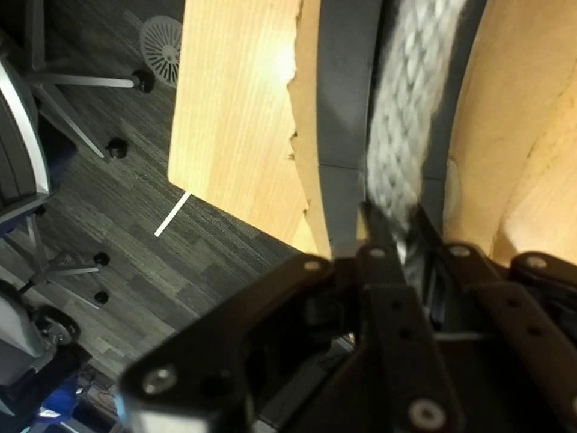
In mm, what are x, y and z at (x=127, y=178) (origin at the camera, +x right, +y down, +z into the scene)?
(-651, -153, 1856)

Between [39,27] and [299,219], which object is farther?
[39,27]

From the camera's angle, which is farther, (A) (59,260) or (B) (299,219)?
(A) (59,260)

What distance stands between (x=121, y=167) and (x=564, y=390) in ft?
6.28

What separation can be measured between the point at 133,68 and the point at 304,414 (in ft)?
5.21

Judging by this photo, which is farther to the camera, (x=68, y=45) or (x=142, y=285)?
(x=142, y=285)

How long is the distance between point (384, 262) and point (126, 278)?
95.56 inches

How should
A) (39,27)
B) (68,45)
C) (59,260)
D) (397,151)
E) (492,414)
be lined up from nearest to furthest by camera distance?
1. (492,414)
2. (397,151)
3. (39,27)
4. (68,45)
5. (59,260)

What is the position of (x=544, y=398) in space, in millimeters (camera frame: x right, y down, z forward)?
(41, 29, 68)

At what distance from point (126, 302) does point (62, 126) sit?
3.621 feet

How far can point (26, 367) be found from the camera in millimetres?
2128

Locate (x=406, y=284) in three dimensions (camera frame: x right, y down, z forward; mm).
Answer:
(28, 16, 104)

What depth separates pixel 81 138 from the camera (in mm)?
1665

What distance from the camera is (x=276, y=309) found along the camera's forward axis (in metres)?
0.10

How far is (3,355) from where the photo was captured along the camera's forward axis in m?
2.12

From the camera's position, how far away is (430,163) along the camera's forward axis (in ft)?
0.67

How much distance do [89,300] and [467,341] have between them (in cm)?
280.2

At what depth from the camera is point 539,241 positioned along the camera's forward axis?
29.0 centimetres

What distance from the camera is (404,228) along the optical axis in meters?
0.15

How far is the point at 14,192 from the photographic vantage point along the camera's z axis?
4.311 ft

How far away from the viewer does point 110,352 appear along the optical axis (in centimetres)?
304.2

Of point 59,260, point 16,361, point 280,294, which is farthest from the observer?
point 59,260
